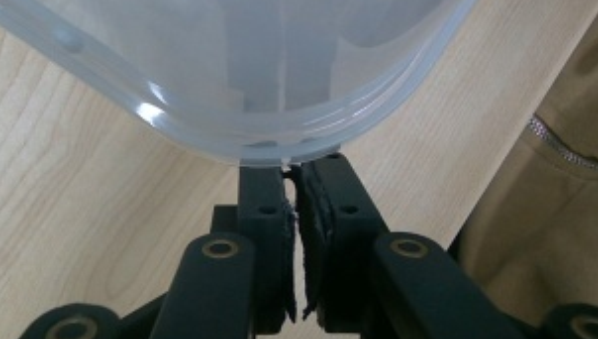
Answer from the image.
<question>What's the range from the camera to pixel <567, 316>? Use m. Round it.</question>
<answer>0.07 m</answer>
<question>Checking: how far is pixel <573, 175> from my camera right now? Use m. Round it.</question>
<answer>0.26 m</answer>
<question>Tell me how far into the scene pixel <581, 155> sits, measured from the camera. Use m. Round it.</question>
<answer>0.27 m</answer>
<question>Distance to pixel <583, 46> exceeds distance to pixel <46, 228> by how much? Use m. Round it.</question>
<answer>0.08 m</answer>
